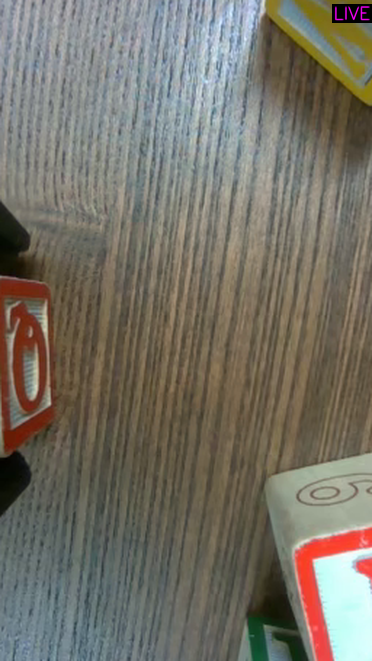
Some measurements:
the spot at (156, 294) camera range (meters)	0.10
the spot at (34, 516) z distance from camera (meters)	0.11
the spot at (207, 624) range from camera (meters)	0.11
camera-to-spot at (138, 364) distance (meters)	0.10
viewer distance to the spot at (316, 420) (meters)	0.10
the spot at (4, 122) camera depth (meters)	0.10
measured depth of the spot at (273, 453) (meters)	0.10
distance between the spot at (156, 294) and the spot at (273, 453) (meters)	0.04
